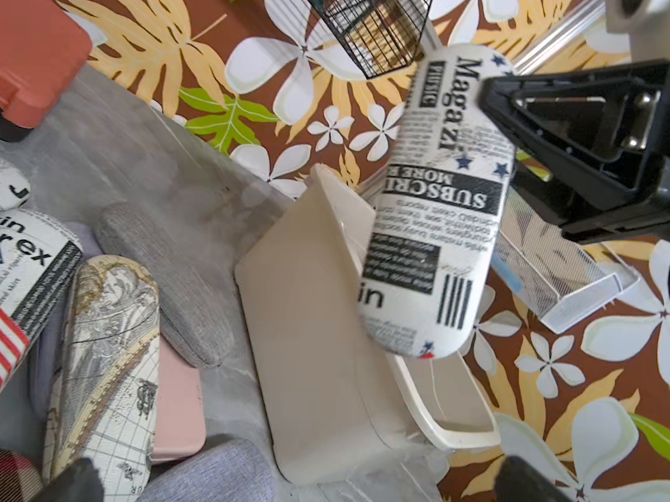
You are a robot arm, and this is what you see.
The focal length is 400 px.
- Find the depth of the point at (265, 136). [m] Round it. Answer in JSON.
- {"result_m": 0.78}
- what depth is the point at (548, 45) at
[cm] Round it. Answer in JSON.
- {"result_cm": 86}
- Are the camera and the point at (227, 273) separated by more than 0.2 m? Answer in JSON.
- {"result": true}
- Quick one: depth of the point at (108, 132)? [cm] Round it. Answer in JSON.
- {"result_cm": 48}
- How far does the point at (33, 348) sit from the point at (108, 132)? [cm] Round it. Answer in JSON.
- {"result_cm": 31}
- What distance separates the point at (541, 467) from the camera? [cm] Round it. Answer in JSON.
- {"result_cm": 67}
